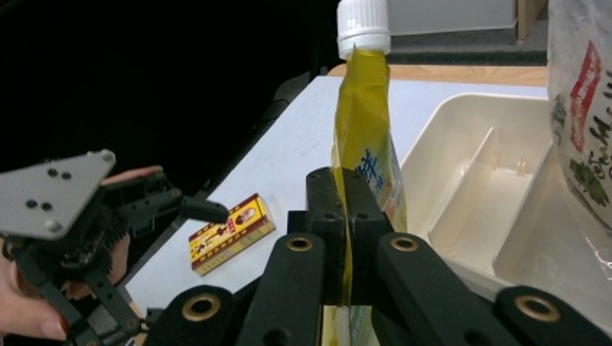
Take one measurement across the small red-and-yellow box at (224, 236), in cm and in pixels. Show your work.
Physical size ≈ 12.6 cm
Edge pixels: (189, 260), (266, 210)
Size in the image = √((266 - 189)² + (260 - 210)²) = 92 px
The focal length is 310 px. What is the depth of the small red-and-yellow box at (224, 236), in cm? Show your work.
Distance = focal length × physical size / size in the image = 310 × 12.6 / 92 = 42.5 cm
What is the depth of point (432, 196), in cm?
31.4
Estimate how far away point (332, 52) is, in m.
1.538
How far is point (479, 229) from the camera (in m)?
0.291
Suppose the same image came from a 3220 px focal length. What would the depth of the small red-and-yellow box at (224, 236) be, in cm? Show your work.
Distance = focal length × physical size / size in the image = 3220 × 12.6 / 92 = 441.0 cm
